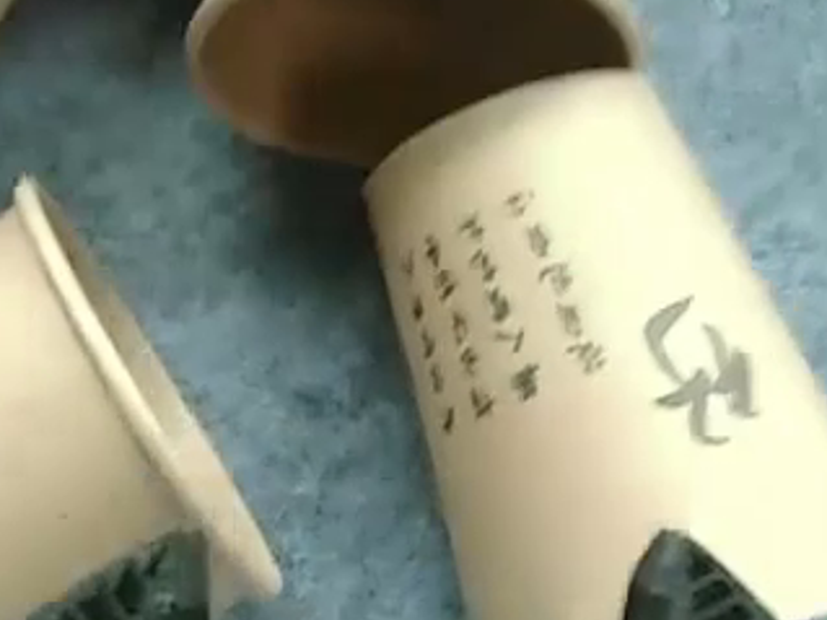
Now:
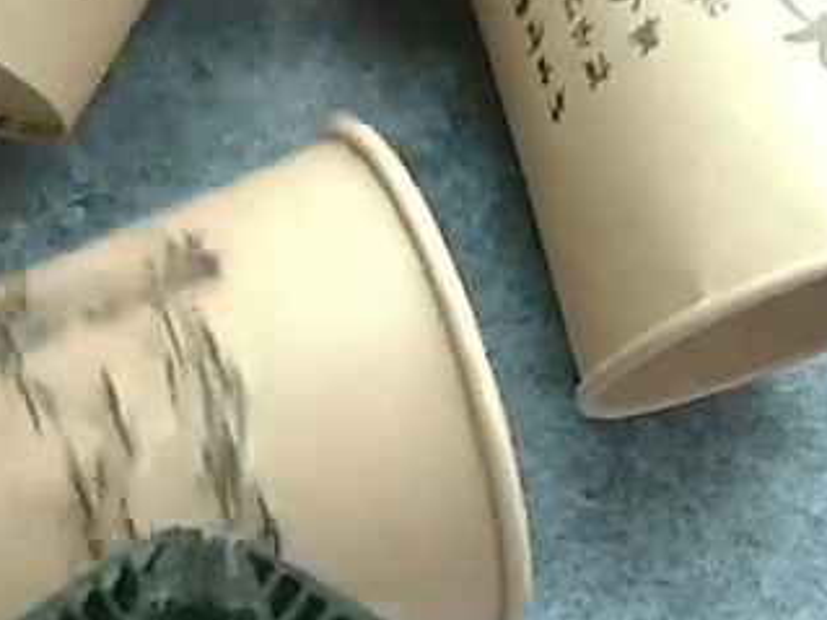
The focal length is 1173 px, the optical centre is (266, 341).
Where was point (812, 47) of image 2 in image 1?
[683, 413]
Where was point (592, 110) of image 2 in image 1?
[476, 440]
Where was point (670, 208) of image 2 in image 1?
[543, 562]
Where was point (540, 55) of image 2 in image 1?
[433, 364]
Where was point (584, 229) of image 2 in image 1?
[472, 547]
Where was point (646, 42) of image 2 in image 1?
[525, 389]
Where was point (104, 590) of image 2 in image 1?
on the gripper
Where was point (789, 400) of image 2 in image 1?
hidden
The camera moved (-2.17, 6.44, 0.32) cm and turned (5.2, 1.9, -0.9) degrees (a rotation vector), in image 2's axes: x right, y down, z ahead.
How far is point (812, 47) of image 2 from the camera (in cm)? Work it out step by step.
In image 1: (683, 413)
Lens distortion: small
Without the rotation = (683, 413) rotated by (-5.2, -1.9, 0.9) degrees = (642, 526)
Shift in y = 526 − 47 = 479 px
Pixels from centre = 526 − 341 = 185 px
Depth = (focal length × move down − pixels from centre × move ahead) ÷ shift = (1173 × 6.44 − 185 × 0.32) ÷ 479 = (7554.12 − 59.2) ÷ 479 = 7494.92 ÷ 479 = 15.6 cm
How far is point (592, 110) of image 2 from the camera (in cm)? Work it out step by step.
In image 1: (476, 440)
Lens distortion: small
Without the rotation = (476, 440) rotated by (-5.2, -1.9, 0.9) degrees = (436, 551)
Shift in y = 551 − 110 = 441 px
Pixels from centre = 551 − 341 = 210 px
Depth = (focal length × move down − pixels from centre × move ahead) ÷ shift = (1173 × 6.44 − 210 × 0.32) ÷ 441 = (7554.12 − 67.2) ÷ 441 = 7486.92 ÷ 441 = 17.0 cm
